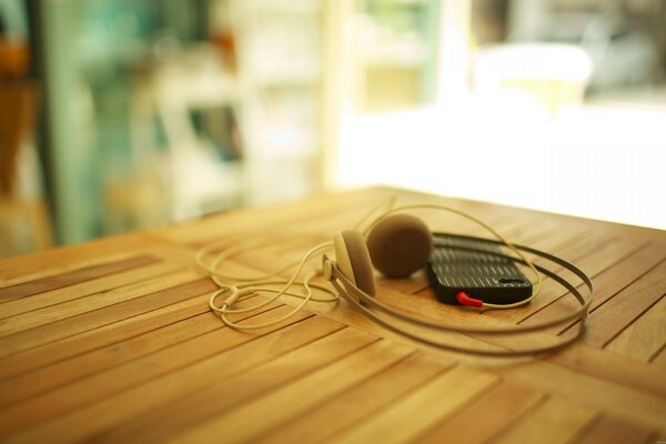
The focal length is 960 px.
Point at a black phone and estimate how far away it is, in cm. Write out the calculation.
Position in the image: (474, 271)
Edge pixels: (430, 256), (531, 291)
Span in the image = sqrt((531 - 430)**2 + (291 - 256)**2) = 107 px
True span ~ 7.4 cm
Distance = focal length * true span / span in the image = 960 * 7.4 / 107 = 66.4 cm
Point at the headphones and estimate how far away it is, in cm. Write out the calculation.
Position in the image: (395, 262)
Edge pixels: (195, 259), (588, 299)
Span in the image = sqrt((588 - 195)**2 + (299 - 259)**2) = 395 px
True span ~ 26.9 cm
Distance = focal length * true span / span in the image = 960 * 26.9 / 395 = 65.4 cm
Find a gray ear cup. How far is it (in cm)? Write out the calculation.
Position in the image: (400, 245)
Edge pixels: (373, 263), (427, 228)
Span in the image = sqrt((427 - 373)**2 + (263 - 228)**2) = 64 px
True span ~ 4.6 cm
Distance = focal length * true span / span in the image = 960 * 4.6 / 64 = 69.0 cm
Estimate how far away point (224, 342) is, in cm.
57.9
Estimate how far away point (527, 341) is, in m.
0.584
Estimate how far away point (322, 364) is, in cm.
55.5
